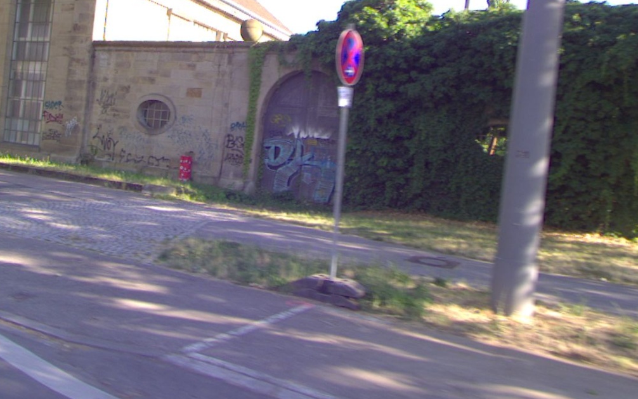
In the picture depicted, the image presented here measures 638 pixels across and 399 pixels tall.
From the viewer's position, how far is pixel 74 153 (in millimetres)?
22297

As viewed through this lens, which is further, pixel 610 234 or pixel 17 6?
pixel 17 6

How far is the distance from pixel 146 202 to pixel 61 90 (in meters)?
10.1

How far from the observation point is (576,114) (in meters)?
15.3

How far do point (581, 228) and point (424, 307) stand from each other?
33.1 feet

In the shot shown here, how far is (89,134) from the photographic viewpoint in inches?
875

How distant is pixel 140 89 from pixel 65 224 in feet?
37.8

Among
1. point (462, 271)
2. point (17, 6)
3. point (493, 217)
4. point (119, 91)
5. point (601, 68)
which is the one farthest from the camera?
point (17, 6)

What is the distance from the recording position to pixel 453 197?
17.0 m

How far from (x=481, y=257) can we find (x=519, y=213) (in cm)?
462

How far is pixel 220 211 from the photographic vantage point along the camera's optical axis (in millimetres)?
14827

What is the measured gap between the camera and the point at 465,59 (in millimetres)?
16140

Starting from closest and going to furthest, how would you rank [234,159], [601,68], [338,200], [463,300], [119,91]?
1. [463,300]
2. [601,68]
3. [338,200]
4. [234,159]
5. [119,91]

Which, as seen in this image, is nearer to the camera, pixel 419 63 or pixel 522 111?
pixel 522 111

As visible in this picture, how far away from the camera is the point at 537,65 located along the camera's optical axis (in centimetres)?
698

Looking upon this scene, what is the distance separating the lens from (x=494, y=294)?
7.22 metres

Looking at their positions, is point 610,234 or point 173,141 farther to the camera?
point 173,141

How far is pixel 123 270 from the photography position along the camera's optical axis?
7.65 meters

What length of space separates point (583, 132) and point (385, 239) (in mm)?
5895

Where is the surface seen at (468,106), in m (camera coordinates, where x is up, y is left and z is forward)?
(2.37, -3.89, 16.81)

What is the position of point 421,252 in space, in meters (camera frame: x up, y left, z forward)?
(-0.90, -1.81, 11.51)

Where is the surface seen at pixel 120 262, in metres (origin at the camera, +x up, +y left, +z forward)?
(-0.80, 2.61, 8.03)

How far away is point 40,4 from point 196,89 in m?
8.53
